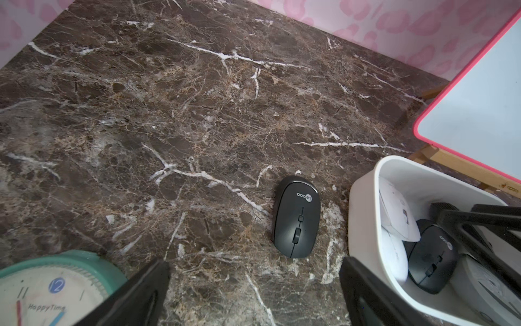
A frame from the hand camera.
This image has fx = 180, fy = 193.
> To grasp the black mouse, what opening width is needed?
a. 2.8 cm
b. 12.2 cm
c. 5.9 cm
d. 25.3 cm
c
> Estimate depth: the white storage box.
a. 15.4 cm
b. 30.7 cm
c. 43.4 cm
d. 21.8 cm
d
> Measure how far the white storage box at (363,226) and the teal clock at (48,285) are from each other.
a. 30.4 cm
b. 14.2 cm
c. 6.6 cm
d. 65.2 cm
a
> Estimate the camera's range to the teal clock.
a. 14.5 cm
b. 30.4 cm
a
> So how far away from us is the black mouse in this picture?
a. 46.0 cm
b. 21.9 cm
b
